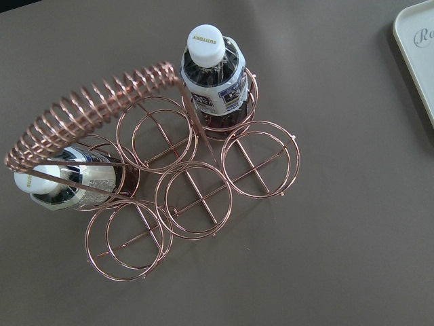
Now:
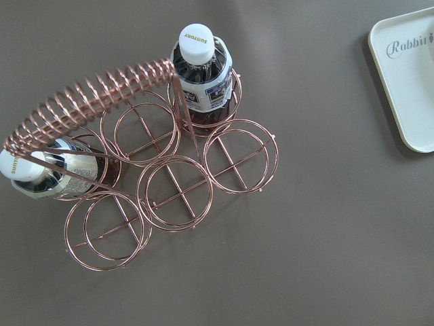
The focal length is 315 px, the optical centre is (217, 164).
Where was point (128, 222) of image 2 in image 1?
[150, 230]
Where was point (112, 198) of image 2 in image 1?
[132, 206]
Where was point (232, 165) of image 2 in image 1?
[253, 168]
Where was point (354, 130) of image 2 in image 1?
[382, 126]
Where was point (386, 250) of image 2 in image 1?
[423, 253]
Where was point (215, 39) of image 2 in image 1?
[225, 39]
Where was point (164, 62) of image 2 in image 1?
[163, 66]
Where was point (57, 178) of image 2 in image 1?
[73, 190]
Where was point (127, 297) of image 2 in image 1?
[151, 306]
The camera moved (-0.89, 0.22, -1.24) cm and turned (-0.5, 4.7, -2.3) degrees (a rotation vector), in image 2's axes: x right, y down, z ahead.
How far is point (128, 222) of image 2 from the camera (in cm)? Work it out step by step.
Same point in image 1: (150, 230)
Lens distortion: small
With the camera's turn undone = (150, 230) rotated by (0.5, -4.7, 2.3) degrees = (120, 225)
Shift in x = 120 − 128 = -8 px, too small to triangulate
Depth by eye ≈ 45.8 cm
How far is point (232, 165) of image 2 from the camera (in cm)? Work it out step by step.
Same point in image 1: (253, 168)
Lens distortion: small
With the camera's turn undone = (253, 168) rotated by (0.5, -4.7, 2.3) degrees = (227, 166)
Shift in x = 227 − 232 = -5 px, too small to triangulate
Depth by eye ≈ 47.6 cm
